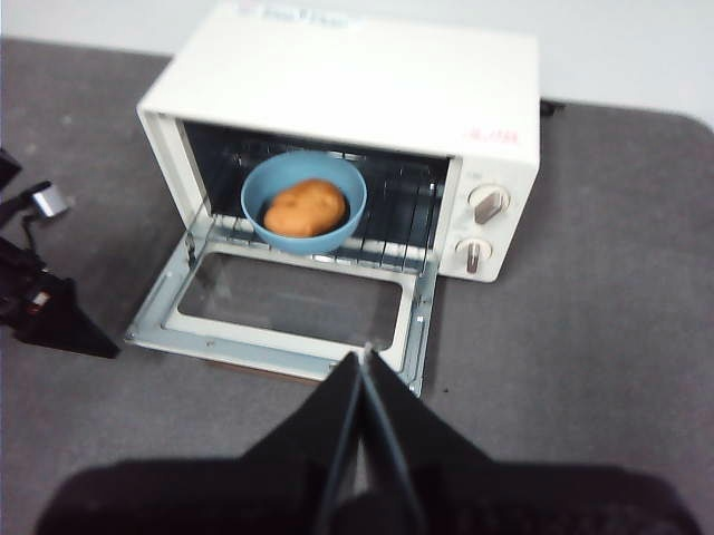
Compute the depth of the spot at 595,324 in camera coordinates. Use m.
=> 0.572 m
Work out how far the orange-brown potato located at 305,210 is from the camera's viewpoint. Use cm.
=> 47.1 cm
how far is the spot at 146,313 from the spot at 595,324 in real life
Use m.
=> 0.484 m
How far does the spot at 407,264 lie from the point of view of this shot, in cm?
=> 56.8 cm
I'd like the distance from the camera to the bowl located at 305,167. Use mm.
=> 516 mm
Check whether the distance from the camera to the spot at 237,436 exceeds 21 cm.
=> yes
